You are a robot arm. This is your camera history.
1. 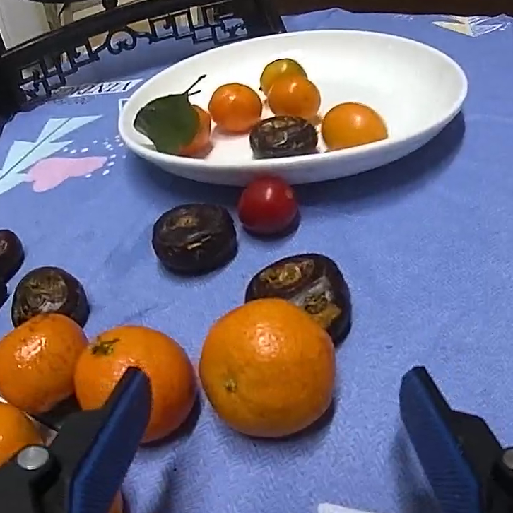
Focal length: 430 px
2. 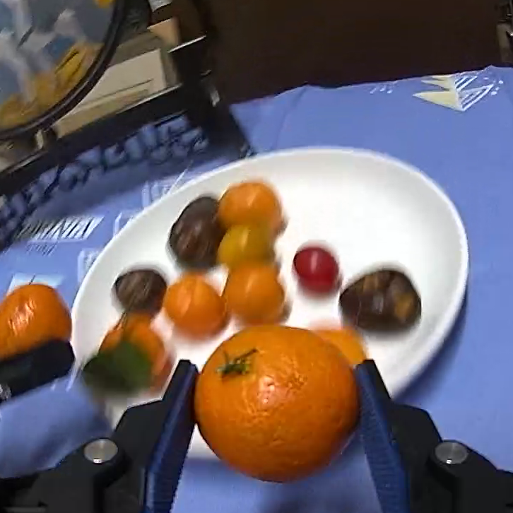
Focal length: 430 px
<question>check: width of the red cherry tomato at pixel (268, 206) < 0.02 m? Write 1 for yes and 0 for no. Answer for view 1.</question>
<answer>0</answer>
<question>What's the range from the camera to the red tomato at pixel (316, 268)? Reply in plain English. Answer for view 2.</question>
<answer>The depth at the red tomato at pixel (316, 268) is 0.251 m.</answer>
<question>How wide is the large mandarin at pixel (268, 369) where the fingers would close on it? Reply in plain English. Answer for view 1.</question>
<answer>The true width of the large mandarin at pixel (268, 369) is 0.044 m.</answer>
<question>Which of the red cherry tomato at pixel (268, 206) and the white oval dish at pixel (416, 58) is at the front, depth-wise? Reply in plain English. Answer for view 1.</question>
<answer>Of the red cherry tomato at pixel (268, 206) and the white oval dish at pixel (416, 58), the shallower in depth is the red cherry tomato.</answer>
